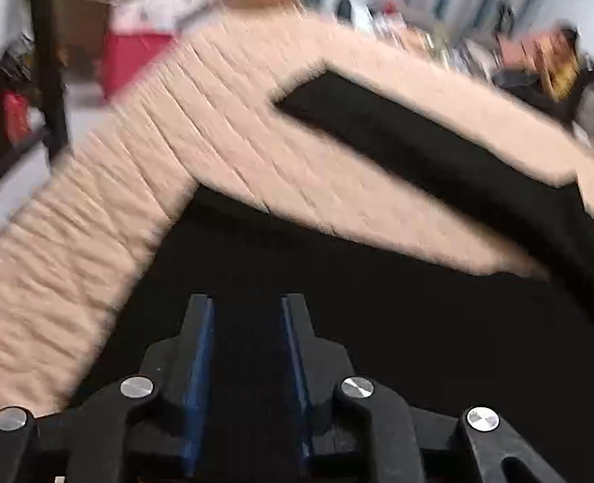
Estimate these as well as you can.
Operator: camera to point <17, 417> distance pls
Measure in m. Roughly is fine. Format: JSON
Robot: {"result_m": 0.06}
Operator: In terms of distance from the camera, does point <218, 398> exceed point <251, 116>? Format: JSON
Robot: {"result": false}
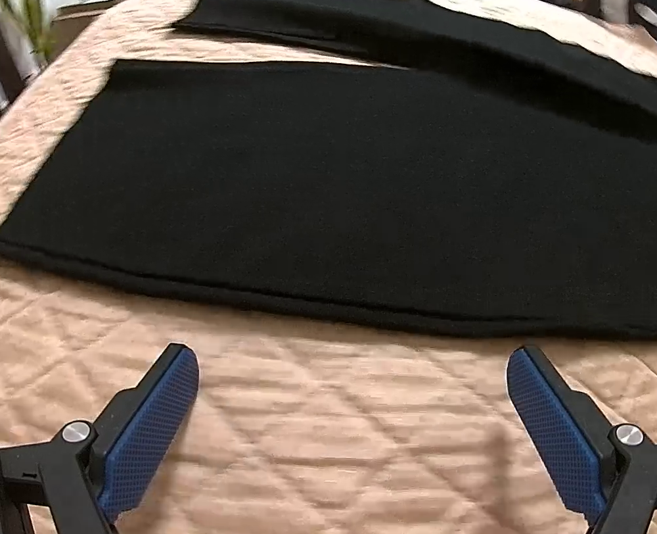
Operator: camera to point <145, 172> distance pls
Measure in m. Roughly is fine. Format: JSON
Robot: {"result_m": 0.16}
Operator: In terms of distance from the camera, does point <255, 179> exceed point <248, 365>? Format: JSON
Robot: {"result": true}
